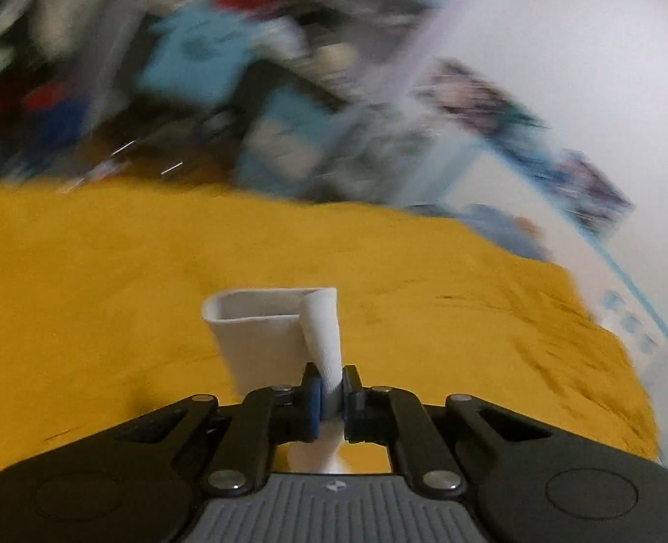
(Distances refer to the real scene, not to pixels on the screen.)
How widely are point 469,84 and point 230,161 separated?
1417 mm

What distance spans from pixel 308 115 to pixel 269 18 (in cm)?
91.5

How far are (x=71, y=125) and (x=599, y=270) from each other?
113.79 inches

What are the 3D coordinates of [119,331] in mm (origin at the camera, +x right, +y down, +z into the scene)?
(-168, 46, 247)

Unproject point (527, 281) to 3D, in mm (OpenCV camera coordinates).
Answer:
(751, 31, 1270)

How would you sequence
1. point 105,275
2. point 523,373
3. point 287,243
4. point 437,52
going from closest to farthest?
1. point 105,275
2. point 287,243
3. point 523,373
4. point 437,52

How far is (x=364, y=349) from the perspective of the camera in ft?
1.543

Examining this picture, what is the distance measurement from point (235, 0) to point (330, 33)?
670 mm

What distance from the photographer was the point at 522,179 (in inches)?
65.36

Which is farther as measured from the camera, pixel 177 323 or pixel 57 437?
pixel 177 323

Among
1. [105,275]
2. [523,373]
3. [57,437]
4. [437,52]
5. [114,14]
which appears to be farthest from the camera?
[437,52]

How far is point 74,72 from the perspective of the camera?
1.412 meters

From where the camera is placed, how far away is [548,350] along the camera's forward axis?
3.685ft

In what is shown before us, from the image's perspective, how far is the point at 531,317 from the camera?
1.191 m

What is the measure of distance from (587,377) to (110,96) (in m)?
2.455

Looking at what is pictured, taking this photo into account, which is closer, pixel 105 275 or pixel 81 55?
pixel 105 275

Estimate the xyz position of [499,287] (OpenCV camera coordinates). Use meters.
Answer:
(0.565, 0.052, 1.153)

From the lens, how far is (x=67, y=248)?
0.827 ft

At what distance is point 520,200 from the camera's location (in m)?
1.678

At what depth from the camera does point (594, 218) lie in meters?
1.516

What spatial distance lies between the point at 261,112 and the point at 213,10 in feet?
2.300

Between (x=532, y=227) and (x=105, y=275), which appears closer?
(x=105, y=275)

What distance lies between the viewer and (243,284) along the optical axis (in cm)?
38.9
